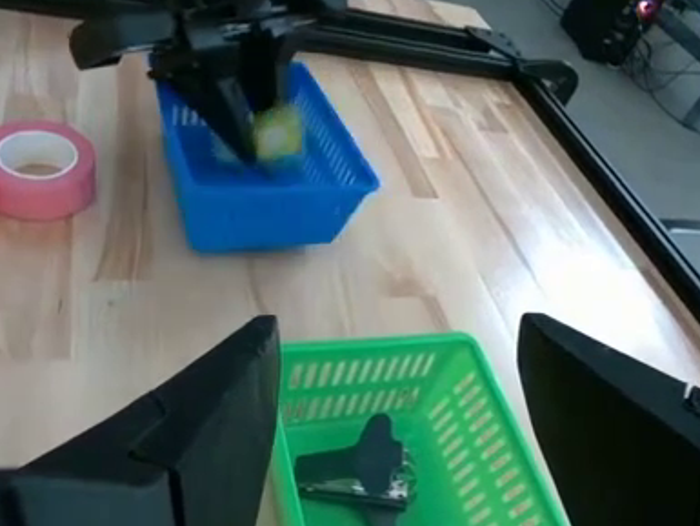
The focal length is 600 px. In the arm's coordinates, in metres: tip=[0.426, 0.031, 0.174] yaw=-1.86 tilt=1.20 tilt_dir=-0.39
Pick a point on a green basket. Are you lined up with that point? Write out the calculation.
Green basket: at (479, 450)
Spot straight below the gripper: below the picture
Gap right in the picture ≈ 0.091 m
Gap up in the picture ≈ 0.076 m
Picture right, in the arm's axes = (cos(yaw), sin(yaw)) = (cos(-1.86), sin(-1.86)) = (-0.285, -0.958)
Picture up, in the arm's axes = (-sin(yaw), cos(yaw)) = (0.958, -0.285)
Move = gap right × picture right + gap up × picture up = 0.091 × (-0.285, -0.958) + 0.076 × (0.958, -0.285) = (0.047, -0.109) m
Goal = tip + move = (0.426, 0.031) + (0.047, -0.109) = (0.473, -0.078) m
Length of the move = √(0.047² + (-0.109)²) = 0.119 m
Lined up (within 0.02 m)? 0.119 ≥ 0.02, so no
